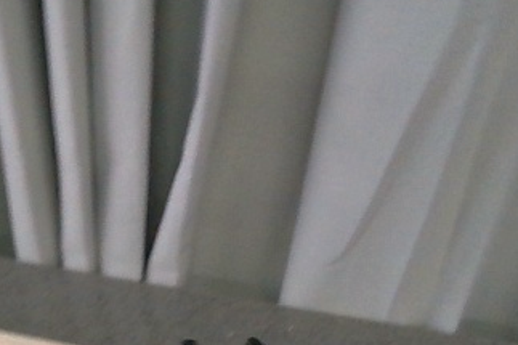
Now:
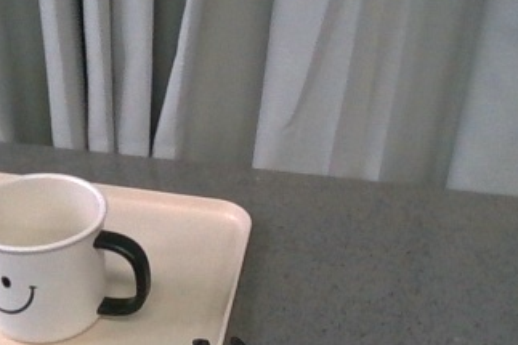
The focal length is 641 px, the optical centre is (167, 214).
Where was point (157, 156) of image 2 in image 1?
[154, 282]
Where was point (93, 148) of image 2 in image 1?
[69, 265]
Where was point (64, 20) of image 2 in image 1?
[25, 107]
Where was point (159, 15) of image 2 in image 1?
[158, 106]
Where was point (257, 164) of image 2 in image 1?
[287, 300]
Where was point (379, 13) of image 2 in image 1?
[484, 130]
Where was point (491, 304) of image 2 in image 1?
out of view
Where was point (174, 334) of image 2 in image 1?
out of view
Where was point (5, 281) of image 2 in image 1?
out of view
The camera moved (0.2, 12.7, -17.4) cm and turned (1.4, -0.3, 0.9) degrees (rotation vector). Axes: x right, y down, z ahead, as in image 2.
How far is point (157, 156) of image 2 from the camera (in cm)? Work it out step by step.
Match in image 1: (154, 282)
Lens distortion: small
Corrected for the turn = (154, 282) rotated by (-1.4, 0.3, -0.9) degrees = (159, 298)
Shift in y = 298 - 156 = 142 px
Pixels from centre = 298 - 214 = 84 px
Depth = (focal length × move down - pixels from centre × move ahead) / shift = (641 × 12.7 - 84 × (-17.4)) / 142 = (8140.7 - (-1461.6)) / 142 = 9602.3 / 142 = 67.6 cm
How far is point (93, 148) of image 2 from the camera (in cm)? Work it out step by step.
Match in image 1: (69, 265)
Lens distortion: small
Corrected for the turn = (69, 265) rotated by (-1.4, 0.3, -0.9) degrees = (73, 282)
Shift in y = 282 - 148 = 134 px
Pixels from centre = 282 - 214 = 68 px
Depth = (focal length × move down - pixels from centre × move ahead) / shift = (641 × 12.7 - 68 × (-17.4)) / 134 = (8140.7 - (-1183.2)) / 134 = 9323.9 / 134 = 69.6 cm
